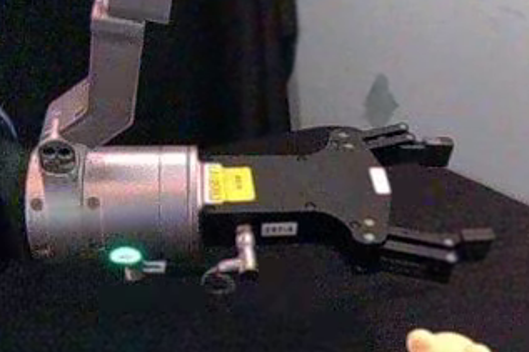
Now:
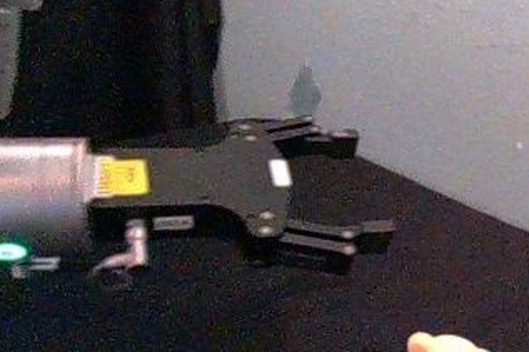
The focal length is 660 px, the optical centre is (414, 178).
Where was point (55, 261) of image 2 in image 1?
[163, 264]
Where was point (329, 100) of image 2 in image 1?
[406, 108]
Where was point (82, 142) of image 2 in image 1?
[194, 150]
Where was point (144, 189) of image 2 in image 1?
[251, 196]
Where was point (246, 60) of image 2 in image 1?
[320, 68]
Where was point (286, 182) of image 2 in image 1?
[385, 190]
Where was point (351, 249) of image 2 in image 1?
[453, 257]
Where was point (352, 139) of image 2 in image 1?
[446, 147]
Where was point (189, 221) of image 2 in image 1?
[293, 227]
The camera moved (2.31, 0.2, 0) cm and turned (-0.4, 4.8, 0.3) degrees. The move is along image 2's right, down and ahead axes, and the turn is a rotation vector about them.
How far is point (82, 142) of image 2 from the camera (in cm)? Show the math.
Same point in image 1: (194, 150)
Lens distortion: small
Corrected for the turn = (194, 150) rotated by (0.4, -4.8, -0.3) degrees = (130, 146)
Parallax in x = 130 − 82 = 48 px
Pixels from centre = 130 − 414 = -284 px
Depth = (focal length × move right − pixels from centre × move ahead) / parallax = (660 × 2.31 − (-284) × 0) / 48 = (1524.6 − 0) / 48 = 1524.6 / 48 = 31.8 cm
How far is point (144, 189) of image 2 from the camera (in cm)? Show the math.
Same point in image 1: (251, 196)
Lens distortion: small
Corrected for the turn = (251, 196) rotated by (0.4, -4.8, -0.3) degrees = (191, 193)
Parallax in x = 191 − 144 = 47 px
Pixels from centre = 191 − 414 = -223 px
Depth = (focal length × move right − pixels from centre × move ahead) / parallax = (660 × 2.31 − (-223) × 0) / 47 = (1524.6 − 0) / 47 = 1524.6 / 47 = 32.4 cm
